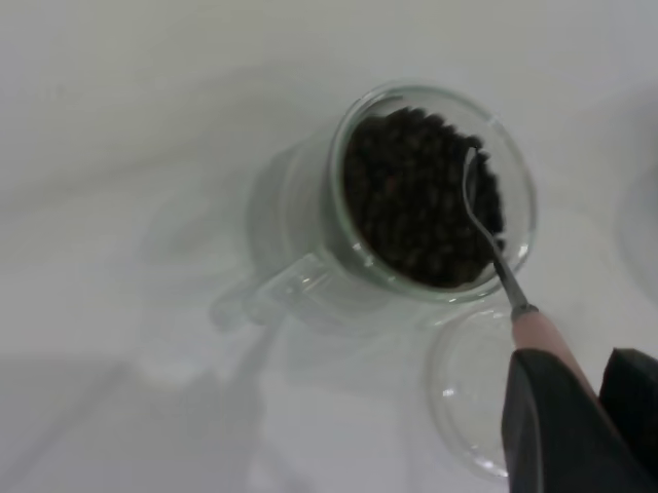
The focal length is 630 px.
Query: Camera-to-surface at column 194, row 325 range? Use a full sentence.
Result: Looking through the camera, the surface at column 194, row 325 is about 27.0 centimetres away.
Query: camera to the spoon at column 491, row 241 distance pls
Use a full sentence.
Result: The image puts the spoon at column 491, row 241 at a depth of 24.8 centimetres.
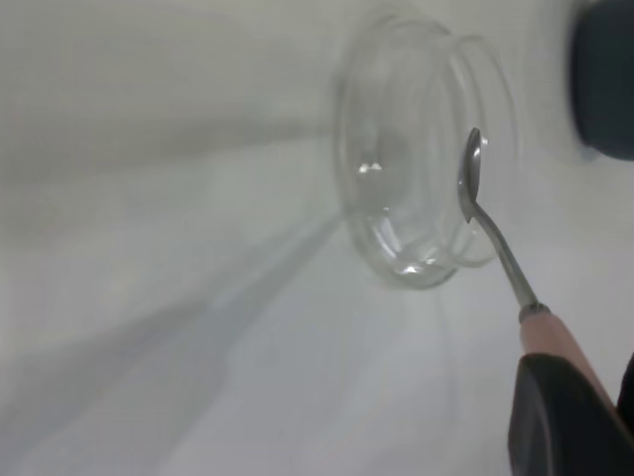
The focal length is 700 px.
Query: Camera-to-pink spoon at column 502, row 256 range? Use a full sentence.
Result: Looking through the camera, the pink spoon at column 502, row 256 is about 31.0 centimetres away.
Query: camera to the cup lid at column 401, row 159 distance pls
Use a full sentence.
Result: The image puts the cup lid at column 401, row 159 at a depth of 23.8 centimetres.
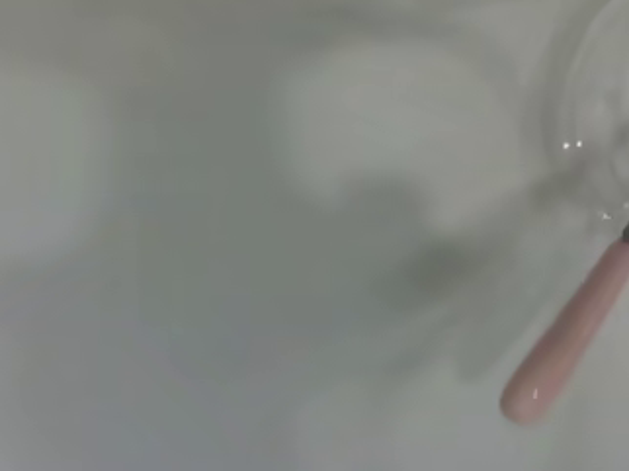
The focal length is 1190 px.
Query: Camera-to-spoon at column 587, row 325 range? Use a full sentence.
Result: Looking through the camera, the spoon at column 587, row 325 is about 35.1 centimetres away.
Query: camera to the surface at column 469, row 393 distance pls
Use a full sentence.
Result: The image puts the surface at column 469, row 393 at a depth of 36.6 centimetres.
